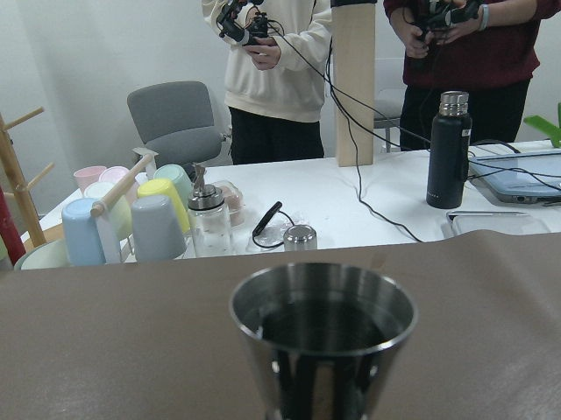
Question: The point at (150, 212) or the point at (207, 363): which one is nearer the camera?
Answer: The point at (207, 363), it seems.

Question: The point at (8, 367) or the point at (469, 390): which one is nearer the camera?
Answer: The point at (469, 390), it seems.

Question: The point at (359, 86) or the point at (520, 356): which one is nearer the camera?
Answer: The point at (520, 356), it seems.

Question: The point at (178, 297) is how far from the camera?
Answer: 45.9 centimeters or so.

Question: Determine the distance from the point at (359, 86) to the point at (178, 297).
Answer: roughly 75.9 centimeters

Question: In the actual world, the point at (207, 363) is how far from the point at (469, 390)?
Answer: Estimated: 22.0 centimeters.

